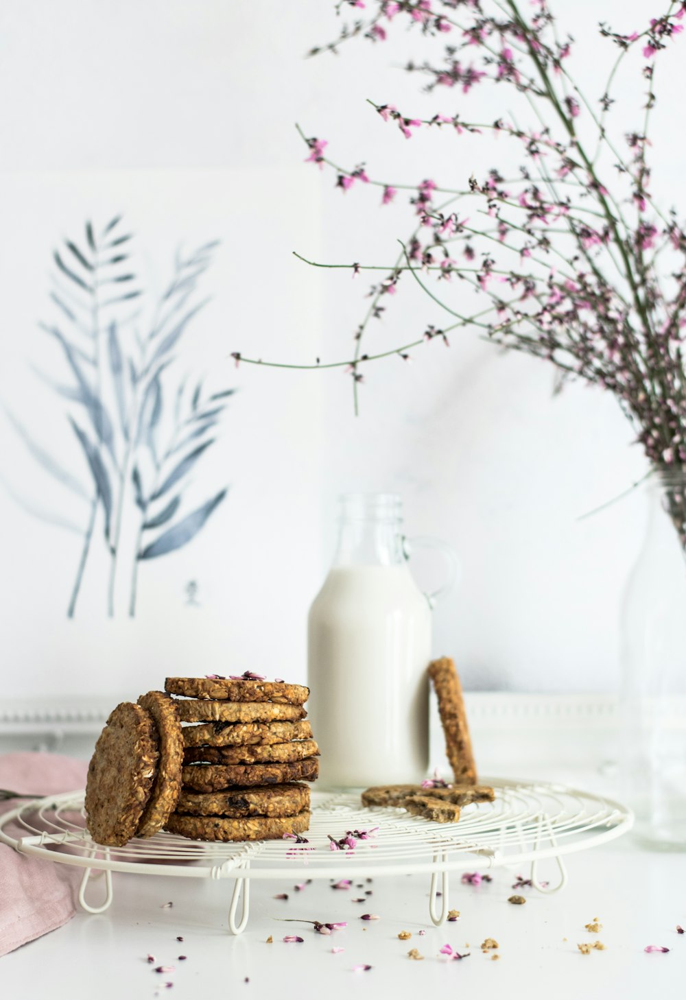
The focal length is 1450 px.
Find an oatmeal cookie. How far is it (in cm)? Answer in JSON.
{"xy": [165, 762], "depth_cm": 72.8}
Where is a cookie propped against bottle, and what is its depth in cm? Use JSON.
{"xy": [453, 720], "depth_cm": 89.6}
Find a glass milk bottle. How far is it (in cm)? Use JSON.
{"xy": [370, 651], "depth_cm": 90.4}
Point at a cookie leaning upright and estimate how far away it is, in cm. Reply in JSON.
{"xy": [121, 775], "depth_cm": 73.8}
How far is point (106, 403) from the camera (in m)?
1.072
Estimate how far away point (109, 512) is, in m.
1.064
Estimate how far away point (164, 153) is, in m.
1.091
